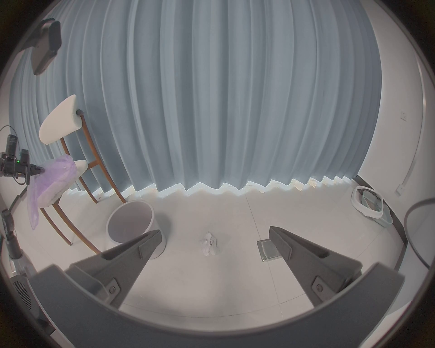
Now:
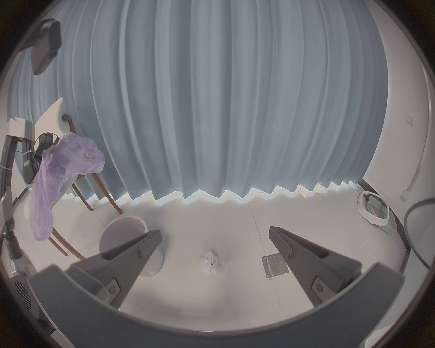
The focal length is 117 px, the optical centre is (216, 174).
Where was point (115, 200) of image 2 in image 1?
[121, 192]
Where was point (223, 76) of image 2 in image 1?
[221, 80]
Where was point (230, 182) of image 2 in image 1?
[227, 175]
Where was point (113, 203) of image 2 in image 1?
[119, 194]
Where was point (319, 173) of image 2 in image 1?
[312, 168]
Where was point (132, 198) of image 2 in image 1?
[137, 190]
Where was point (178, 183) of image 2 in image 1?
[180, 176]
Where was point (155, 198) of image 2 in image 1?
[159, 190]
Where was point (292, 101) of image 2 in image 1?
[283, 100]
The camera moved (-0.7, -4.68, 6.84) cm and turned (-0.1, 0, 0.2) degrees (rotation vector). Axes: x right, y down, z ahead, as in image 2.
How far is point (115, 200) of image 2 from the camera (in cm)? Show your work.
Same point in image 1: (121, 192)
Lens distortion: too large to triangulate
Depth ≈ 73.4 cm
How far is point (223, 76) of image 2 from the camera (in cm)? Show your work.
Same point in image 1: (221, 80)
Lens distortion: too large to triangulate
Depth ≈ 38.6 cm
